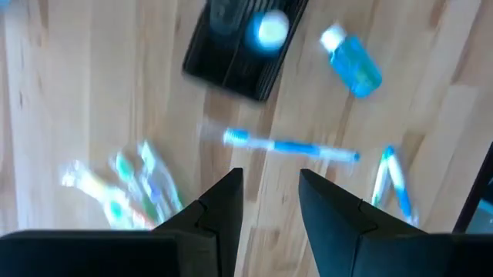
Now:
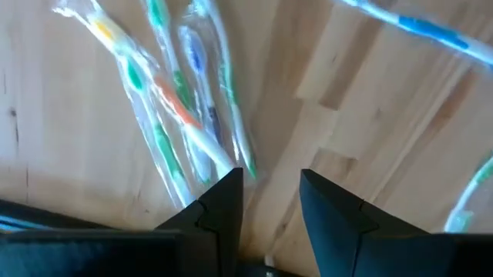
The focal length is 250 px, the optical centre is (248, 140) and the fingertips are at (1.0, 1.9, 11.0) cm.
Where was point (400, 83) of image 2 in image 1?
[290, 179]
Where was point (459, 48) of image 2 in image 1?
[317, 156]
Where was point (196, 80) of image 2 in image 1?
[156, 202]
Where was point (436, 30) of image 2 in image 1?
[298, 147]
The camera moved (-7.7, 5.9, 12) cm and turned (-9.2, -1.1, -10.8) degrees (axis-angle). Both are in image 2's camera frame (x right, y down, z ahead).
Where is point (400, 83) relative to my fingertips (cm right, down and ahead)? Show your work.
In image 1: (290, 179)
Lens distortion: small
Without the rotation = (290, 179) rotated by (9.2, 1.1, 10.8) degrees = (290, 146)
Disparity in x = 290 - 400 = -110 px
Pixels from centre = 290 - 248 = 42 px
Depth = (focal length · move right - pixels from centre · move ahead) / disparity = (250 · (-7.7) - 42 · 12) / (-110) = (-1925 - 504) / (-110) = -2429 / (-110) = 22.1 cm
Right of the camera ≈ 13.7 cm
Down from the camera ≈ -5.1 cm
Offset = (right, down, depth) - fingertips = (13.7, -5.1, 22.1) - (1.0, 1.9, 11.0) = (12.7, -7.0, 11.1) cm
Would closing now pinch that exact spot? no
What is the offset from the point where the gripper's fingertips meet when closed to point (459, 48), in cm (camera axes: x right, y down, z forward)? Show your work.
In image 1: (317, 156)
Lens distortion: small
Without the rotation = (317, 156) rotated by (9.2, 1.1, 10.8) degrees = (322, 129)
Disparity in x = 322 - 459 = -137 px
Pixels from centre = 322 - 248 = 74 px
Depth = (focal length · move right - pixels from centre · move ahead) / disparity = (250 · (-7.7) - 74 · 12) / (-137) = (-1925 - 888) / (-137) = -2813 / (-137) = 20.5 cm
Right of the camera ≈ 17.6 cm
Down from the camera ≈ -7.6 cm
Offset = (right, down, depth) - fingertips = (17.6, -7.6, 20.5) - (1.0, 1.9, 11.0) = (16.6, -9.5, 9.5) cm
Would closing now pinch that exact spot? no
